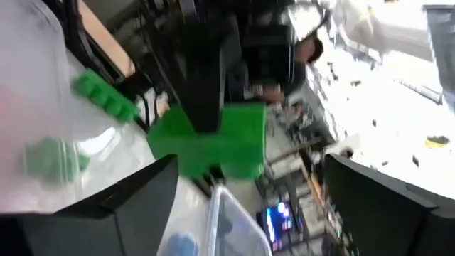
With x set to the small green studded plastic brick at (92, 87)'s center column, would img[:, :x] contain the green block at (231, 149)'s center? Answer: no
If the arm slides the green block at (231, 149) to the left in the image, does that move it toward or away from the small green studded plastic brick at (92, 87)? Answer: toward
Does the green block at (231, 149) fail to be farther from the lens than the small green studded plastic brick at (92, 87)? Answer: yes
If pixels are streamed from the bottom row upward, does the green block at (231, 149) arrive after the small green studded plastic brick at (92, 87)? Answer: no
